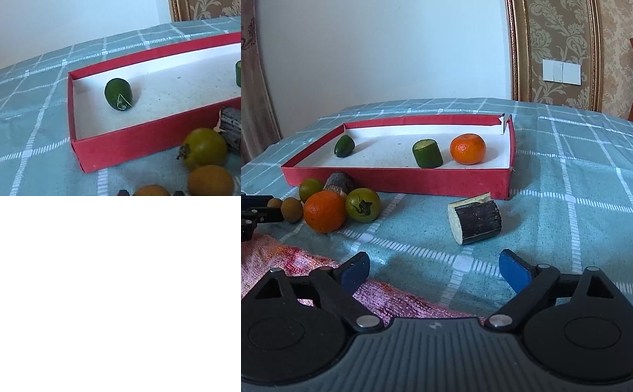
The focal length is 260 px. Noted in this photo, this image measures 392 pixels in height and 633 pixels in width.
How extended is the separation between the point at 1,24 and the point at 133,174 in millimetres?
788

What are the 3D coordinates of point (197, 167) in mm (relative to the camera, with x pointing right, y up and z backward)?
(52, -47, -166)

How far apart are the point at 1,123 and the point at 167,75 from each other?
9.73 inches

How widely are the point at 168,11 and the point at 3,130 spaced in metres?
0.737

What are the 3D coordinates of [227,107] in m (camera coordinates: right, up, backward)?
(0.085, -0.006, -0.194)

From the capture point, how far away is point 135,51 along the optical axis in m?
0.507

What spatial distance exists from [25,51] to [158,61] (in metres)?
0.619

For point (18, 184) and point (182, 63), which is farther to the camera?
point (182, 63)

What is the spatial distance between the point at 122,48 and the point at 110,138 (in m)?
0.366

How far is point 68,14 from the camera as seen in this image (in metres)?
0.851

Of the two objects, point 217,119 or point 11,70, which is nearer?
point 217,119

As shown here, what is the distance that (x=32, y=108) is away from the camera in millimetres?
372

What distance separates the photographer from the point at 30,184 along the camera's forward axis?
0.704 ft

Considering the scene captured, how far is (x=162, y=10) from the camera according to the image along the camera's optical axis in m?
0.912

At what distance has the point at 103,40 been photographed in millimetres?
676

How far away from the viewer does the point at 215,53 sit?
37.9 cm

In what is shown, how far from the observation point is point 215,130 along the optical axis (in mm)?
191

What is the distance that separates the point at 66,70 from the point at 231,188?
412mm

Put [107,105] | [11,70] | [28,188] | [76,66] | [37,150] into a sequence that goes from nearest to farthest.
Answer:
[28,188], [37,150], [107,105], [76,66], [11,70]

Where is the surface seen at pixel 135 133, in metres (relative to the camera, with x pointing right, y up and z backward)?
(0.012, -0.028, -0.203)

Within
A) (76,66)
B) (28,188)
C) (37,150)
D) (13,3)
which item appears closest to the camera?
(28,188)

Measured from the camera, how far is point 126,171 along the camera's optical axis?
0.667ft

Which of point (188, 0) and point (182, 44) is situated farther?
point (188, 0)
